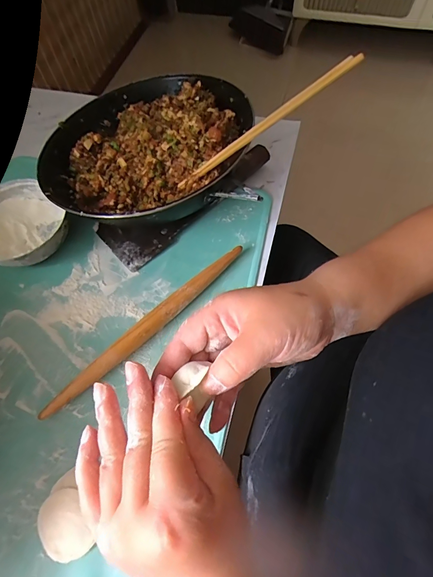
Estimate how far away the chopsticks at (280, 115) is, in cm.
39.2
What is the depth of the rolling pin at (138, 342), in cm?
41.5
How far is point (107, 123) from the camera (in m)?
0.434
